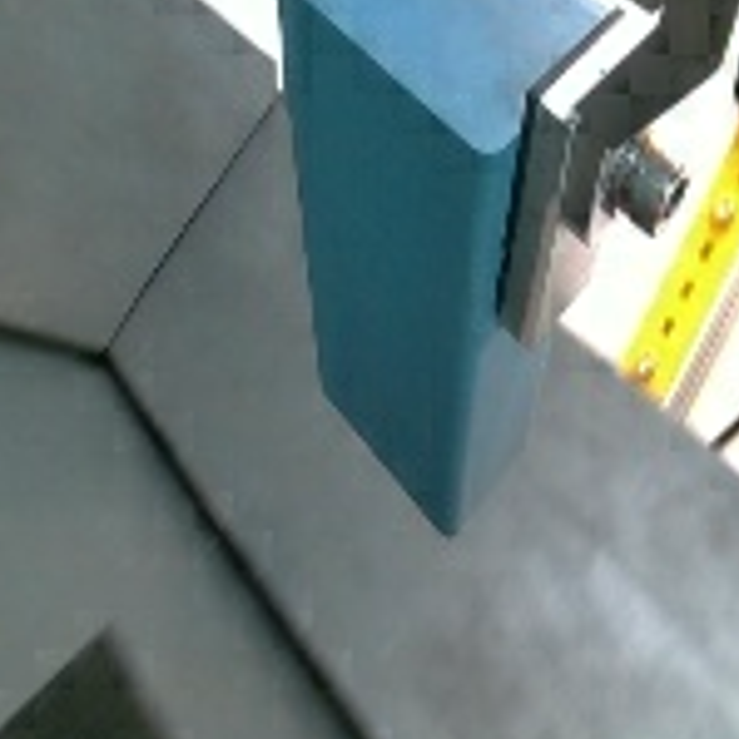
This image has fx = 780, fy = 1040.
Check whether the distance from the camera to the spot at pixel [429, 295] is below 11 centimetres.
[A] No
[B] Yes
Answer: [A]
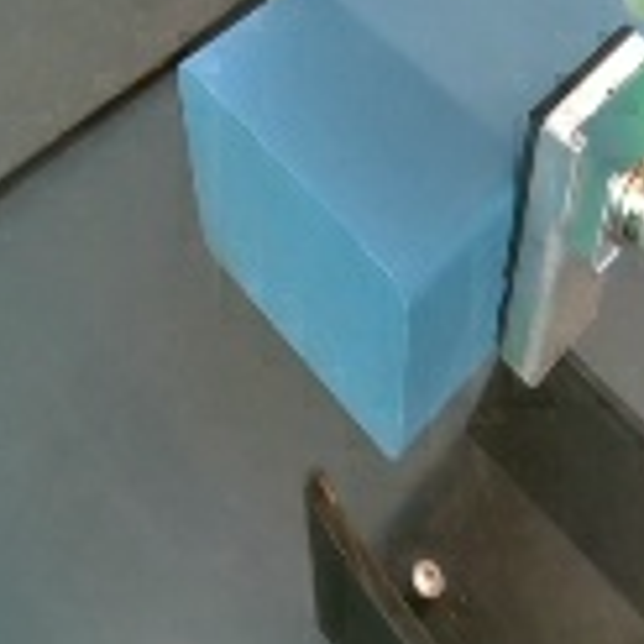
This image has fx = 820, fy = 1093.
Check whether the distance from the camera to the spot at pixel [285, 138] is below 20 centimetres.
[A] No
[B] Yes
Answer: [B]
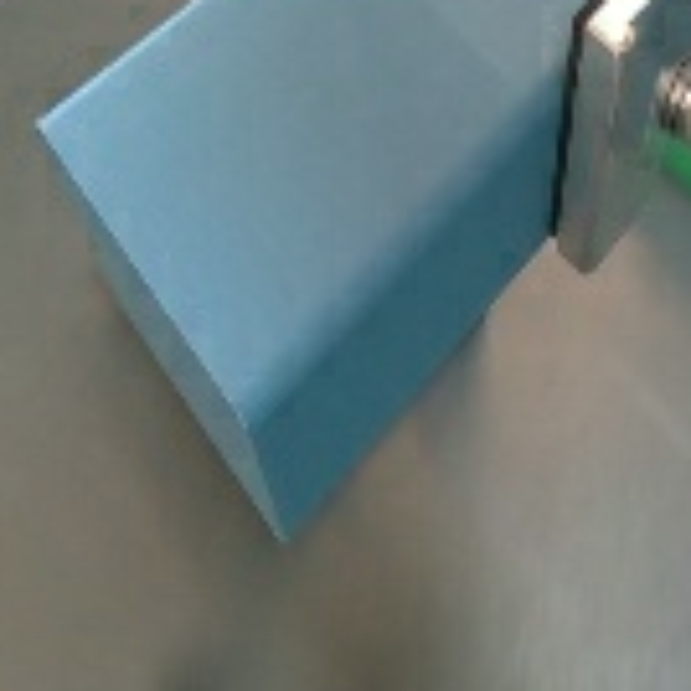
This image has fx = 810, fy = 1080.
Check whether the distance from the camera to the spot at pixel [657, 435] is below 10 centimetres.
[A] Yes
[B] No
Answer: [B]
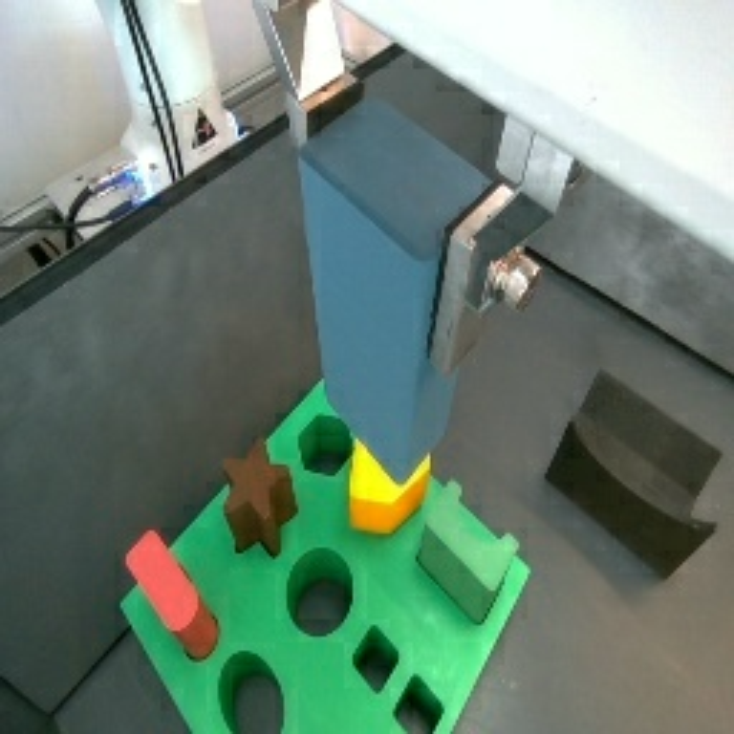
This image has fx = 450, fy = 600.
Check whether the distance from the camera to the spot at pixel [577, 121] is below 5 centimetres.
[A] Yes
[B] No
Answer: [B]
